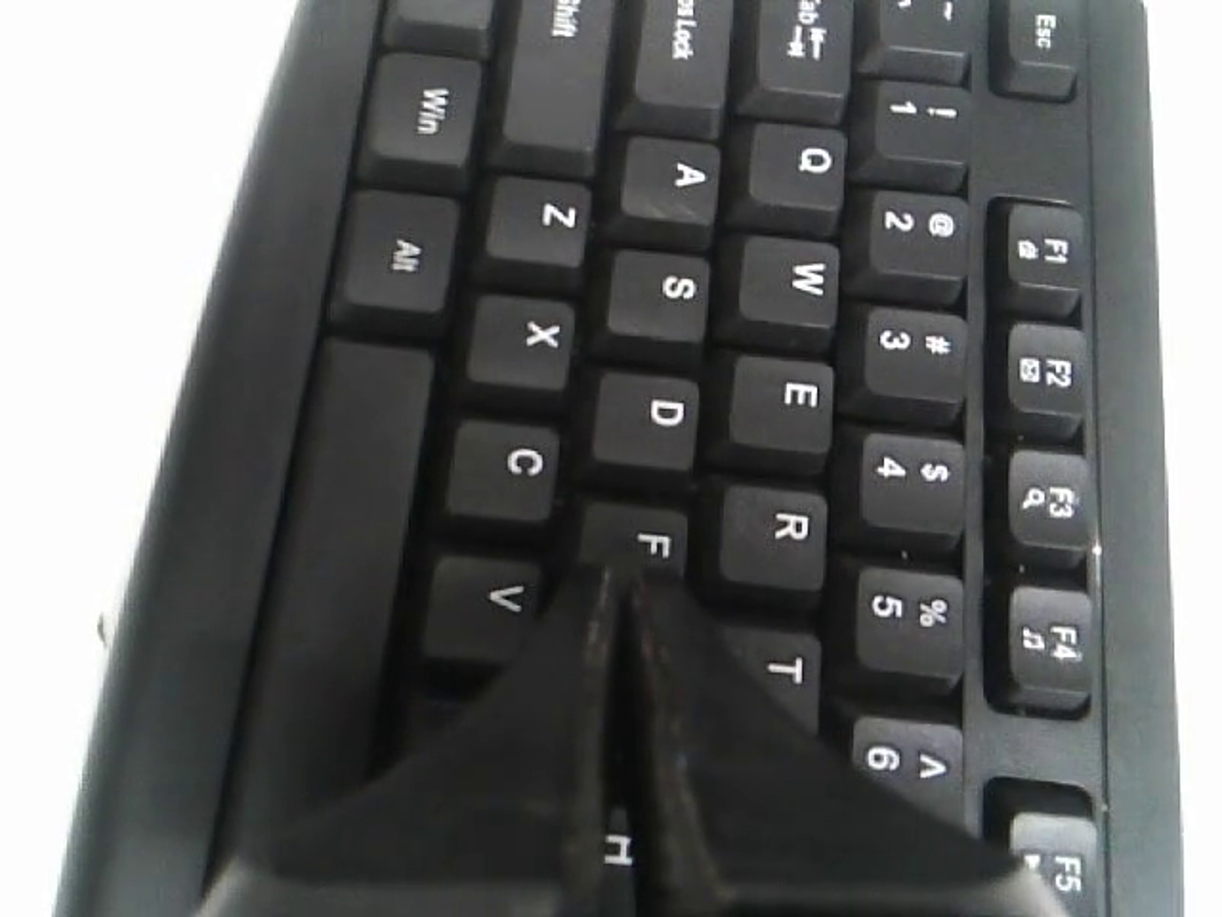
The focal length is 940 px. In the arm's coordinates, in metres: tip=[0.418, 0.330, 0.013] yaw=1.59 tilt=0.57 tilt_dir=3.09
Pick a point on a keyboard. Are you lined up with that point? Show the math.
Keyboard: at (757, 300)
Where the gripper would land: (618, 681)
Gap right in the picture: about 0.020 m
Gap up in the picture: about 0.054 m
Picture right, in the arm's axes = (cos(yaw), sin(yaw)) = (cos(1.59), sin(1.59)) = (-0.019, 1.000)
Picture up, in the arm's axes = (-sin(yaw), cos(yaw)) = (-1.000, -0.019)
Move = gap right * picture right + gap up * picture up = 0.020 * (-0.019, 1.000) + 0.054 * (-1.000, -0.019) = (-0.054, 0.019) m
Target = tip + move = (0.418, 0.330) + (-0.054, 0.019) = (0.364, 0.349) m
Distance to move = sqrt((-0.054)^2 + 0.019^2) = 0.057 m
Lined up (within 0.02 m)? 0.057 >= 0.02, so no
